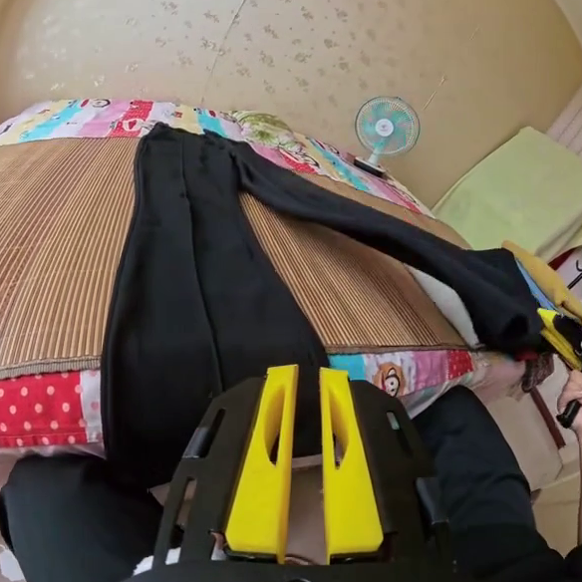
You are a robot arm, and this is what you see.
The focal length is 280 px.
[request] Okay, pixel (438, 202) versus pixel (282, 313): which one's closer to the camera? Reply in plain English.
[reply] Of pixel (282, 313) and pixel (438, 202), the one nearer the lens is pixel (282, 313).
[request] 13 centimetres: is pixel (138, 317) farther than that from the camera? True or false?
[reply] True
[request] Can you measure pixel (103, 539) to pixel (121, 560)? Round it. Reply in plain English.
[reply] Measured in 3D, the distance from pixel (103, 539) to pixel (121, 560) is 3 centimetres.
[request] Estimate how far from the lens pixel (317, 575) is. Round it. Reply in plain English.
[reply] From where the picture was taken, pixel (317, 575) is about 3 centimetres away.
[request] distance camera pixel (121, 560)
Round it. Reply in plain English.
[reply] Pixel (121, 560) lies at roughly 15 centimetres from the camera.
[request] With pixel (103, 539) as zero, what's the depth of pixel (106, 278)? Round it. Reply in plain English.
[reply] Subtracting the depth of pixel (103, 539) from that of pixel (106, 278) gives 21 centimetres.
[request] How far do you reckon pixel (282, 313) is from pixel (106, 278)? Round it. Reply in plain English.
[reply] The 3D distance between pixel (282, 313) and pixel (106, 278) comes to 26 centimetres.
